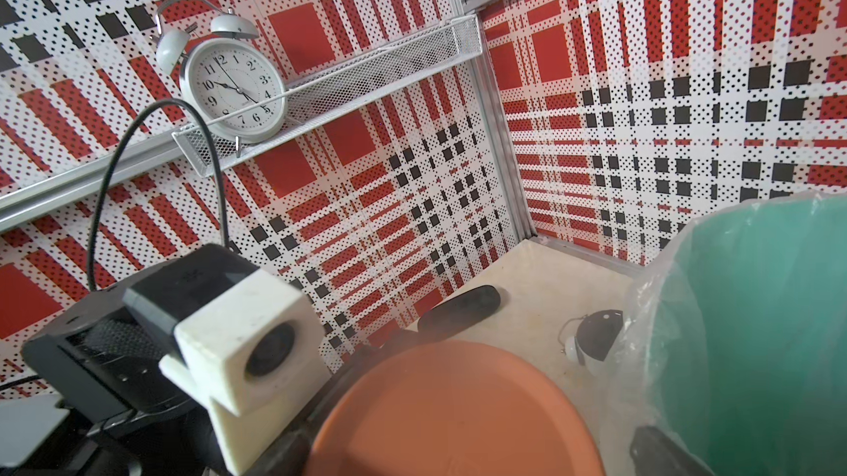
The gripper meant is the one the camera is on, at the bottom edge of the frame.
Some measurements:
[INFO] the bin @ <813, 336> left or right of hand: right
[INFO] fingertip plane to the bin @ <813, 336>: 5 in
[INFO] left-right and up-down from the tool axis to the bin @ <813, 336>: 9 in to the right; 2 in down
